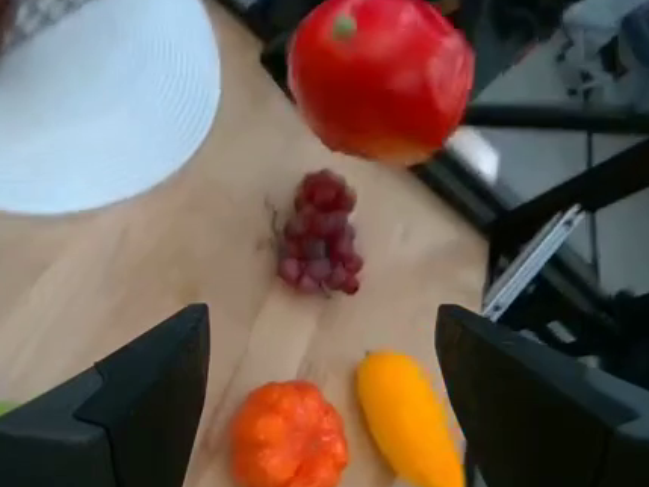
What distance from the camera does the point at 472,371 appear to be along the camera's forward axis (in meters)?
0.09

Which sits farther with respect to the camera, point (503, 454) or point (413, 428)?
point (413, 428)

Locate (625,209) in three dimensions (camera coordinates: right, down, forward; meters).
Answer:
(2.039, -0.232, 3.538)

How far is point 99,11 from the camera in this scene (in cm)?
39.1

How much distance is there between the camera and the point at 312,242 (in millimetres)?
392

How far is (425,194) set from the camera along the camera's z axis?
22.97 inches

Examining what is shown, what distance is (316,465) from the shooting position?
0.944 ft

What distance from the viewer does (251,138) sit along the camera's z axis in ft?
1.46

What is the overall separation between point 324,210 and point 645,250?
369.6 centimetres

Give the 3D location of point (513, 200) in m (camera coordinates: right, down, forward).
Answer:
(0.236, -0.054, 0.644)

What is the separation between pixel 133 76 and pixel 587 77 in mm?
4372

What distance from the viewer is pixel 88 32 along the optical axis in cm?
37.6

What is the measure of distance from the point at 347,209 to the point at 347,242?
0.03 meters

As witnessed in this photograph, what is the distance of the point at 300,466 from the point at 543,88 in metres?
3.78

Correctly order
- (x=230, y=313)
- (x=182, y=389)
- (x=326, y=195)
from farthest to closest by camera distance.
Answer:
1. (x=326, y=195)
2. (x=230, y=313)
3. (x=182, y=389)

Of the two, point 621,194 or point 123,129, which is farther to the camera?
point 621,194

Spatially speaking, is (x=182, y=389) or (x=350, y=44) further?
(x=350, y=44)

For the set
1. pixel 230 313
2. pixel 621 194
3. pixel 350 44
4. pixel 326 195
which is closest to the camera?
pixel 350 44

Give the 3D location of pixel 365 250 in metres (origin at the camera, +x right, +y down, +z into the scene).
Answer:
(0.038, 0.007, 0.477)

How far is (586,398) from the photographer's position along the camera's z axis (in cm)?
6.7

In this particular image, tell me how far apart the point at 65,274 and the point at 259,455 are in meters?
0.16

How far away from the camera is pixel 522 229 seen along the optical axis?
0.60 m

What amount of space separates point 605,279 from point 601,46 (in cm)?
218.2
